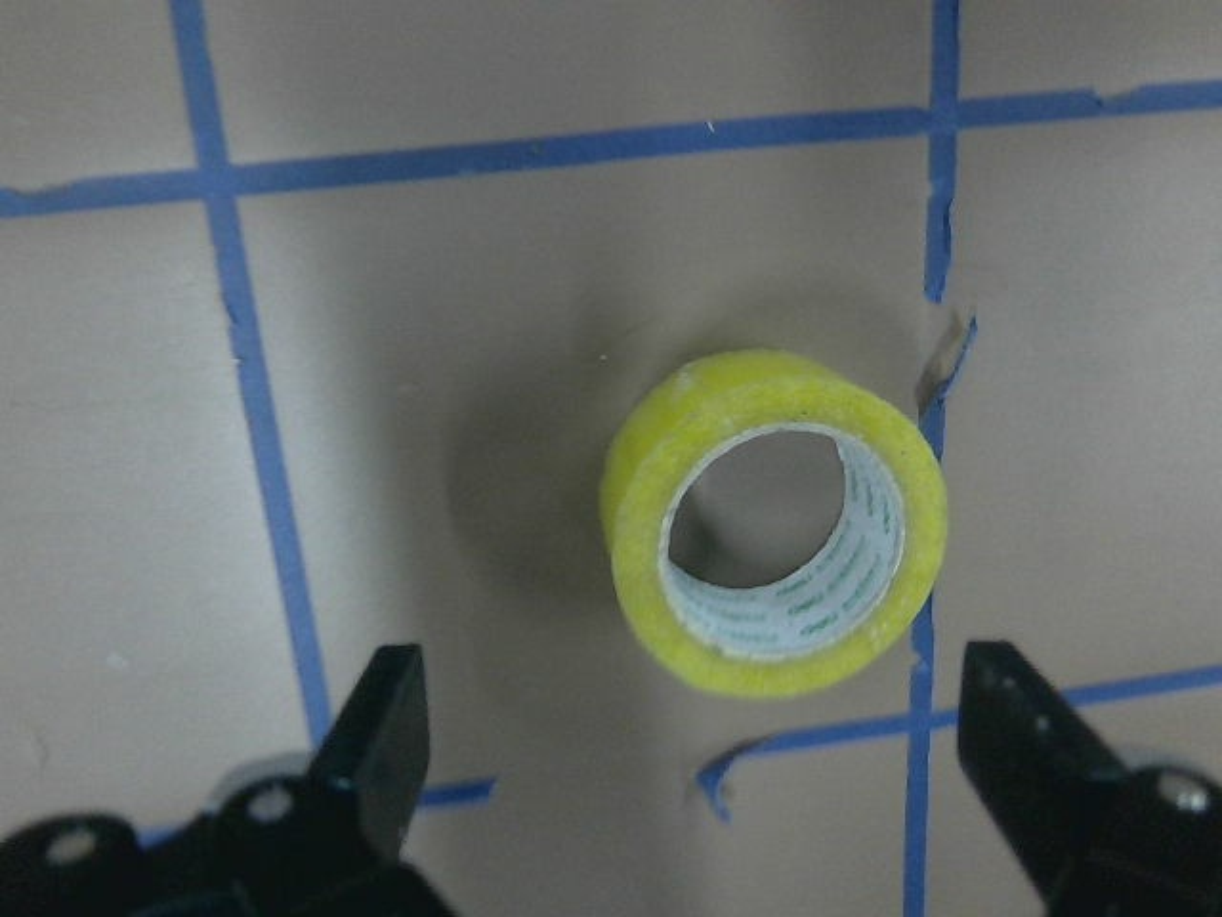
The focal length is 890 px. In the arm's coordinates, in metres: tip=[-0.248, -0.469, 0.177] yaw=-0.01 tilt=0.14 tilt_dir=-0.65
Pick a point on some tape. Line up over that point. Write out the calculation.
Tape: pixel (783, 639)
Where the gripper would land: (626, 462)
Error right in the picture ~ 0.054 m
Error up in the picture ~ -0.067 m
Picture right, in the arm's axes = (cos(yaw), sin(yaw)) = (cos(-0.01), sin(-0.01)) = (1.000, -0.010)
Picture up, in the arm's axes = (-sin(yaw), cos(yaw)) = (0.010, 1.000)
Move = error right * picture right + error up * picture up = 0.054 * (1.000, -0.010) + (-0.067) * (0.010, 1.000) = (0.053, -0.068) m
Target = tip + move = (-0.248, -0.469) + (0.053, -0.068) = (-0.195, -0.537) m
Length of the move = sqrt(0.053**2 + (-0.068)**2) = 0.086 m
Lined up already (within 0.02 m)? 0.086 >= 0.02, so no
